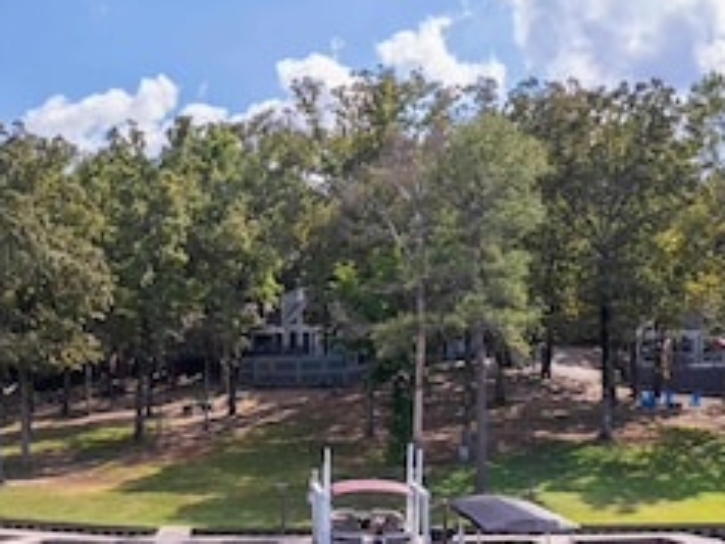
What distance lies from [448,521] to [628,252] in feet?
64.6

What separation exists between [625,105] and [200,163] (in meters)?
24.5

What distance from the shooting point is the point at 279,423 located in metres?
62.0

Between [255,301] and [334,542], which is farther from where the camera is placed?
[255,301]

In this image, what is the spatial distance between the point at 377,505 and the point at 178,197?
66.0 feet

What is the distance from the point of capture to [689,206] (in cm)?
5751

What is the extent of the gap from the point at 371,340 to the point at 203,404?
16252 mm

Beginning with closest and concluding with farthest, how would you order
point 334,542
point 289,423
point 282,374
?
1. point 334,542
2. point 289,423
3. point 282,374

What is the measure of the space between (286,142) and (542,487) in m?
24.0

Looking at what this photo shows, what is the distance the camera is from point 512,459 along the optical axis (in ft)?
173

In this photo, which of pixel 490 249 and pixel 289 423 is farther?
pixel 289 423

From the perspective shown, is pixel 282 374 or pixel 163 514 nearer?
pixel 163 514

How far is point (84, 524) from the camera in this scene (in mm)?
40763

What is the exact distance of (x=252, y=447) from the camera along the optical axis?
184 feet

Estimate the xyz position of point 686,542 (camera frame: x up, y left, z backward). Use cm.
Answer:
(-857, -1010, -3722)

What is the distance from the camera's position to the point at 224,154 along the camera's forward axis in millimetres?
71949

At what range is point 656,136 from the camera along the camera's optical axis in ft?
186

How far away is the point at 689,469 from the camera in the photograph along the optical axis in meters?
50.5

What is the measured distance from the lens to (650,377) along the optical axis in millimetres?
74741

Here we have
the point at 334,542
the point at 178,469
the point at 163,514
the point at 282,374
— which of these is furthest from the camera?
the point at 282,374

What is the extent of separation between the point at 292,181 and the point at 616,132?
1600 centimetres

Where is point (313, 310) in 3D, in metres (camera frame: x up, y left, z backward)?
(-2.06, 2.66, -61.35)

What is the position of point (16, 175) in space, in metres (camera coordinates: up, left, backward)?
(4.09, 14.57, -47.92)
